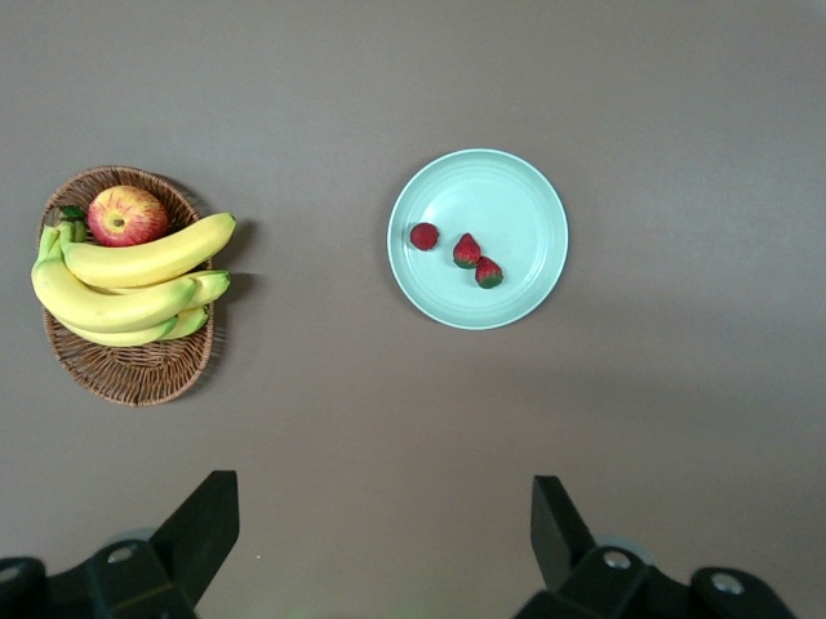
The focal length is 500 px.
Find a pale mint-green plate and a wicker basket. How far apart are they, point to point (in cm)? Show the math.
Pale mint-green plate: at (488, 194), depth ≈ 56.5 cm
Wicker basket: at (147, 374), depth ≈ 61.2 cm
Difference in the image plane ≈ 46.2 cm
Depth difference = 61.2 - 56.5 = 4.7 cm
Distance = √(difference in the image plane² + depth difference²) = √(46.2² + 4.7²) = 46.4 cm
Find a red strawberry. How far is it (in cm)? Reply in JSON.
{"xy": [466, 252], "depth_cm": 55.0}
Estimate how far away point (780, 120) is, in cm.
54.0
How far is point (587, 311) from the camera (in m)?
0.588
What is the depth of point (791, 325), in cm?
58.0
